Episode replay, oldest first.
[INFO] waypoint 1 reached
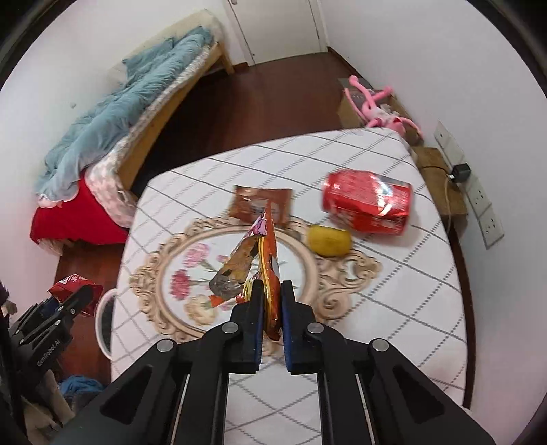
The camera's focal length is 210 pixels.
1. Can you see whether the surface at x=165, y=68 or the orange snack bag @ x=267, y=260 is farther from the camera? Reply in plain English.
I'd go with the surface at x=165, y=68.
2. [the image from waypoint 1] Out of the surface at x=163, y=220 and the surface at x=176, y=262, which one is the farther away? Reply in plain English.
The more distant is the surface at x=163, y=220.
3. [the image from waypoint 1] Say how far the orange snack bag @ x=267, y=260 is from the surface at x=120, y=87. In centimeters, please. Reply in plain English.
Best guess: 252.0 centimetres.
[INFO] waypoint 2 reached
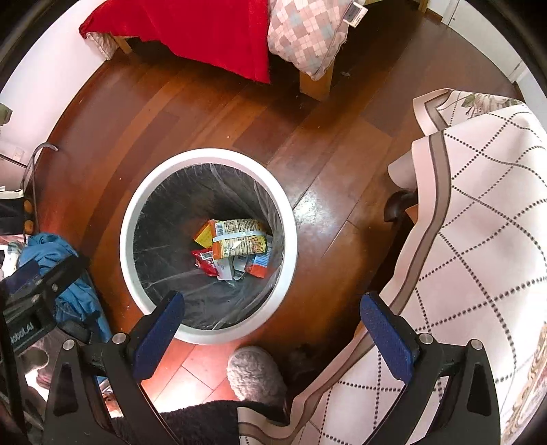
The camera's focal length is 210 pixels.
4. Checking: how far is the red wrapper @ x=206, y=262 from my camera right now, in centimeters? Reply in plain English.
That's 41.3 centimetres.
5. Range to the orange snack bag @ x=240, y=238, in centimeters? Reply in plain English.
Roughly 38.7 centimetres from the viewpoint.
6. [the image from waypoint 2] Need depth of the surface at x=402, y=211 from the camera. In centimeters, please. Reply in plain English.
Roughly 42.8 centimetres from the viewpoint.
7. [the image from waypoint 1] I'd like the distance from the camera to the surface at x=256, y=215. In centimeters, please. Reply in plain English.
Maybe 28.4 centimetres.
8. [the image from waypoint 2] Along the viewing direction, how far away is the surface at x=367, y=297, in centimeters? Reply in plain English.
It's roughly 9.6 centimetres from the lens.
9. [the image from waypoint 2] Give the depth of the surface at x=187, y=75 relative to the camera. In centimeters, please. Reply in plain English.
Close to 59.6 centimetres.
